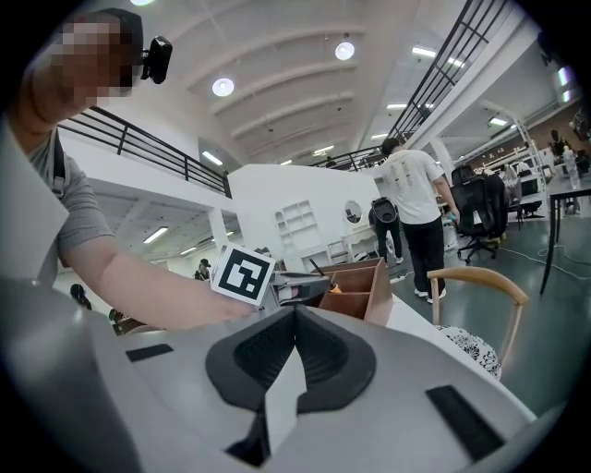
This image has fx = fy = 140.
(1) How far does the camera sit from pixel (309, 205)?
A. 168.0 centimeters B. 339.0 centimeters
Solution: B.
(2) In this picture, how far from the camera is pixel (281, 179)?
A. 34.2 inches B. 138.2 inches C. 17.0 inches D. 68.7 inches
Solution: B.
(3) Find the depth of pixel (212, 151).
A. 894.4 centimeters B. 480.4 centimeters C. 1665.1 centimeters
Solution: B.
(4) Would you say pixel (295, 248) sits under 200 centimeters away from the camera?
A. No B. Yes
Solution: A.
